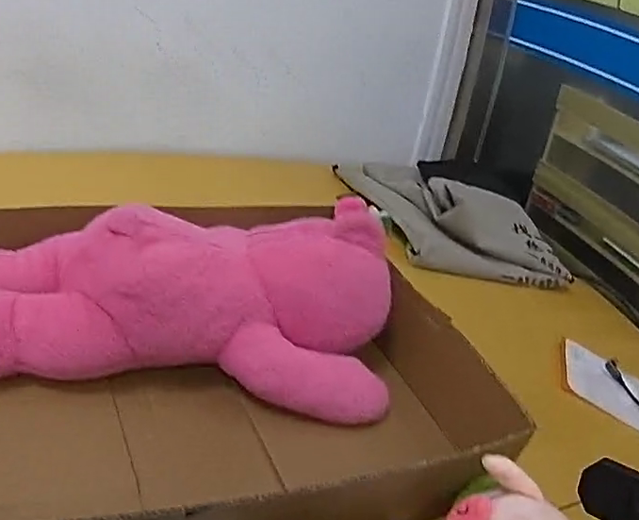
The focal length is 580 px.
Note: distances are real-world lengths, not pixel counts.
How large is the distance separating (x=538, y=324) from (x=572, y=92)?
519 millimetres

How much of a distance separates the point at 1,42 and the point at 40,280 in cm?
55.4

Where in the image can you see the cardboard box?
(172, 493)

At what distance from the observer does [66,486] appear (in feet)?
1.057

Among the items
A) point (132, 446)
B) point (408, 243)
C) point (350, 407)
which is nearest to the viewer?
point (132, 446)

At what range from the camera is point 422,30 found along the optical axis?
3.564 feet

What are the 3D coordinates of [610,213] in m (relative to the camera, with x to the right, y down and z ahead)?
(0.530, -0.101, 0.955)

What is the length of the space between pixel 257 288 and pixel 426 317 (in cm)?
16.0

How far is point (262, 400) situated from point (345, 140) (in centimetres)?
76.5

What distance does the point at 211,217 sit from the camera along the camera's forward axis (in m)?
0.569

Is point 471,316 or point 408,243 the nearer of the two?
point 471,316

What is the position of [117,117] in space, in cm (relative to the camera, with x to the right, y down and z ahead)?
(-32.2, -24.6, 90.9)

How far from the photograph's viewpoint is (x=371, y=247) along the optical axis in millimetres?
493

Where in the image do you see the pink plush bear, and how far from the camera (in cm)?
(181, 304), 40.9 cm

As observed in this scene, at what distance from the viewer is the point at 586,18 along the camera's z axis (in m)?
0.951

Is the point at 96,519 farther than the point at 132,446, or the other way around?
the point at 132,446

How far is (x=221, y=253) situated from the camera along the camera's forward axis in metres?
0.447

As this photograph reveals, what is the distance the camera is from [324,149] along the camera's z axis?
111.9cm

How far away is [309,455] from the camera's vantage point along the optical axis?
414mm
